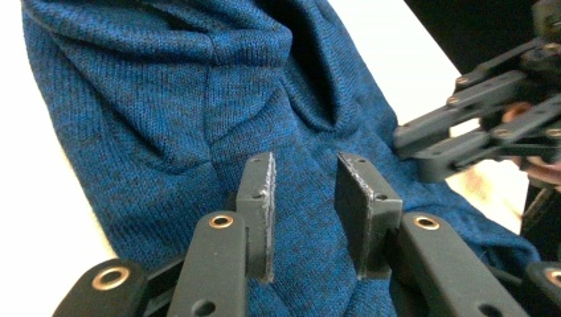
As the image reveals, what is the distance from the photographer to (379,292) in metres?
0.136

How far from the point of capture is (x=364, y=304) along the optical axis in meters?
0.127

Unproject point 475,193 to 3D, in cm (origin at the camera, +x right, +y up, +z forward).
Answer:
(18.1, -3.2, 26.4)

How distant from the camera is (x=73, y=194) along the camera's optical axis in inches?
3.96

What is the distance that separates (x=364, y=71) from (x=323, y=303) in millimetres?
161

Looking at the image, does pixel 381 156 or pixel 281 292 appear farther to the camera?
pixel 381 156

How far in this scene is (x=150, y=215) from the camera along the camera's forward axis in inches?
3.33

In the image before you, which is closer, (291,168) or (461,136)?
(291,168)

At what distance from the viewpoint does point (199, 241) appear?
63mm

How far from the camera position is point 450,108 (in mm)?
191

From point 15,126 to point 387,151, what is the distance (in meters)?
0.188

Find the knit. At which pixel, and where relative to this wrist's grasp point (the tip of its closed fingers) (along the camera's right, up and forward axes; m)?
[166,99], offset (-0.048, 0.027, -0.017)

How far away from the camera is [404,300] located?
0.213 feet

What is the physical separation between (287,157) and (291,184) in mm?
12

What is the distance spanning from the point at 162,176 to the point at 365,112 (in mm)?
148

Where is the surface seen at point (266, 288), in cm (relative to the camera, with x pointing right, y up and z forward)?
(-0.5, -4.3, 9.5)

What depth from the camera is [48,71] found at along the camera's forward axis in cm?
10.8

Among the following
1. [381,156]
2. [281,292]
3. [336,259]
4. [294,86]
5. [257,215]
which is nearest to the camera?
[257,215]
